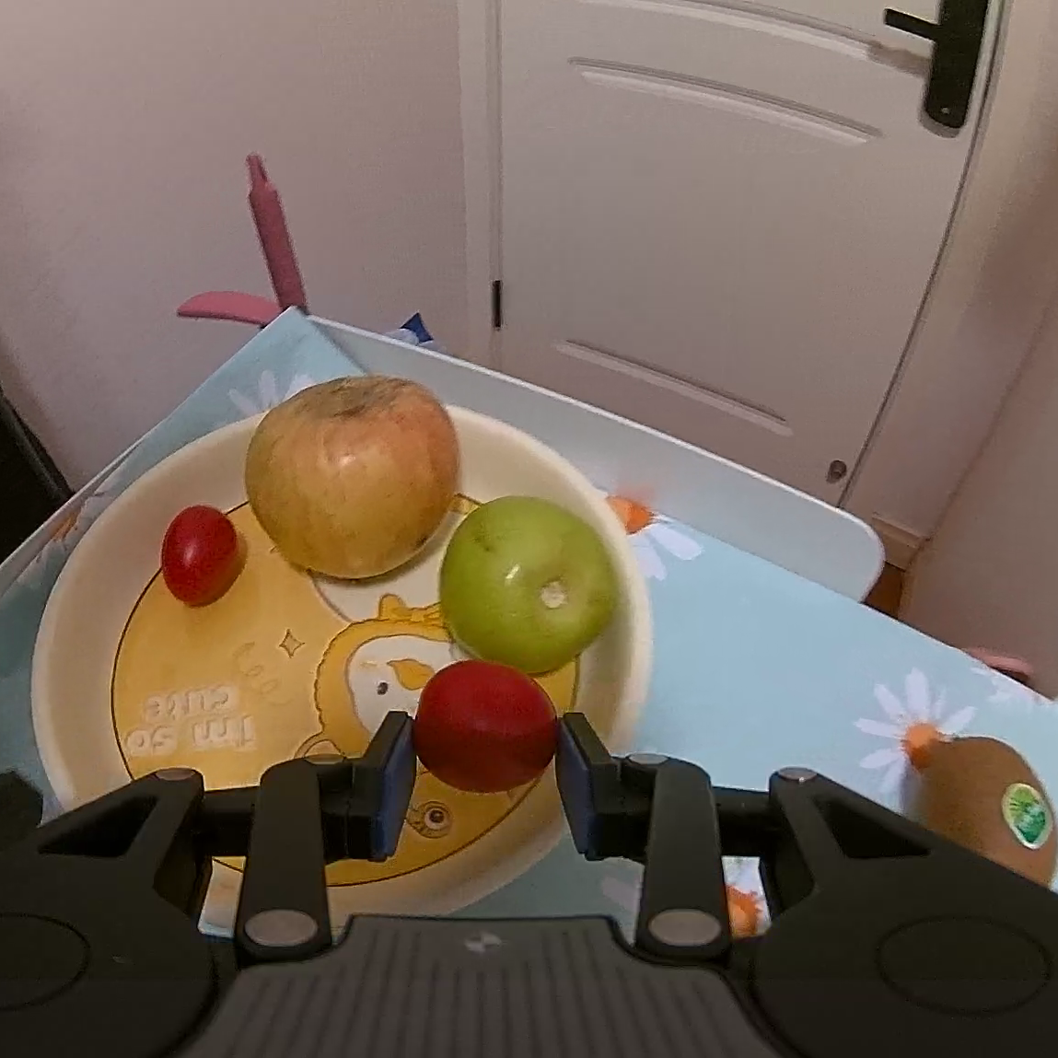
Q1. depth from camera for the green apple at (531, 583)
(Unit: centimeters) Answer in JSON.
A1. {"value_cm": 19.2}

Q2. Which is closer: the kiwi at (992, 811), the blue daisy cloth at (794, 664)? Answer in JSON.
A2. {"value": "kiwi"}

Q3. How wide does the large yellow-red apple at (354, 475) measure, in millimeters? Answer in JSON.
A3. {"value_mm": 71}

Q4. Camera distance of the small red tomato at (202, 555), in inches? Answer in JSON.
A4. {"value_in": 8.9}

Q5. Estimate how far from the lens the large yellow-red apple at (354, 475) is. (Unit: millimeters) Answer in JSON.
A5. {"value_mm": 202}

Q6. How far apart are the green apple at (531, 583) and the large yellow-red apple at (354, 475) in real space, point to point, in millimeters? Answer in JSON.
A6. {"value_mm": 62}

